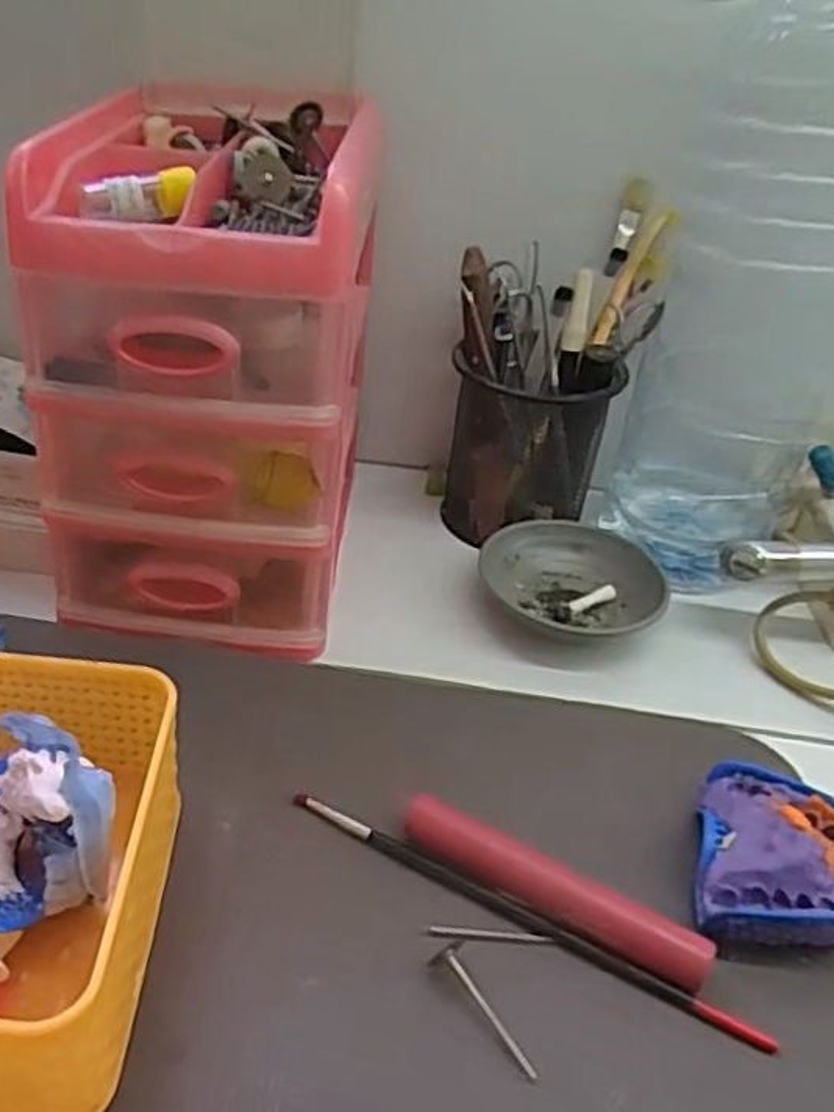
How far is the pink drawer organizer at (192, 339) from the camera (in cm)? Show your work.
Opposite edges: (199, 85), (161, 634)
Actual span across the view ≈ 26.2 cm
Apparent span = √((199 - 161)² + (634 - 85)²) = 550 px
Focal length ≈ 910 px
Depth = focal length × actual span / apparent span = 910 × 26.2 / 550 = 43.3 cm
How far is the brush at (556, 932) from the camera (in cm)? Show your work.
Opposite edges: (294, 795), (778, 1051)
Actual span across the view ≈ 19.1 cm
Apparent span = √((778 - 294)² + (1051 - 795)²) = 548 px
Depth = focal length × actual span / apparent span = 910 × 19.1 / 548 = 31.7 cm
